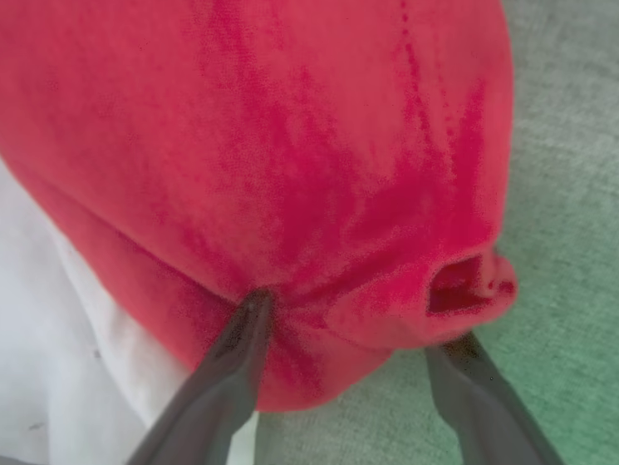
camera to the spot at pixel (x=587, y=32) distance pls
Around 6.8 centimeters.

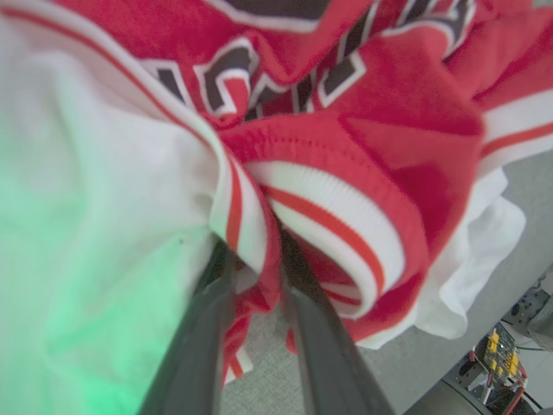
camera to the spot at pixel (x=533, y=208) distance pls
Around 21.2 centimeters.

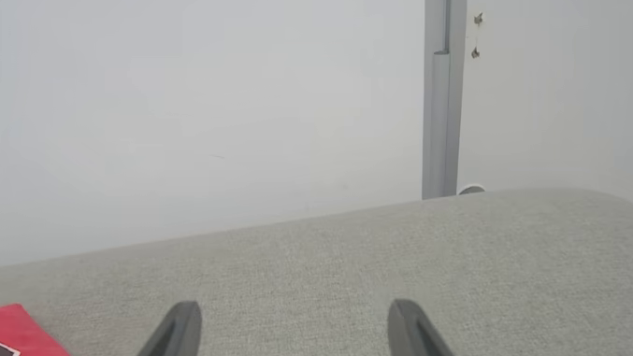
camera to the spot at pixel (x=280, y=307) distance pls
Around 29.8 centimeters.

